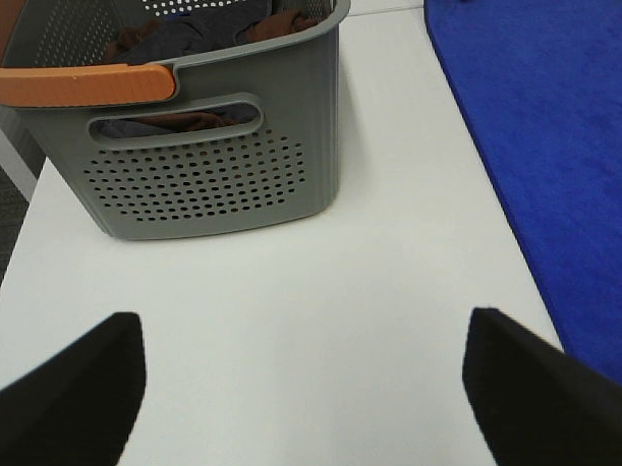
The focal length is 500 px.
**Pixel (66, 85) vs pixel (572, 416): is the first one nearer the camera?**
No

**Report the point-to-point distance between pixel (66, 85) and pixel (527, 287). Measure in centimetres. Digits only.**
36.4

**Camera distance of pixel (527, 287)? Measure in centimetres. Digits only.**
40.8

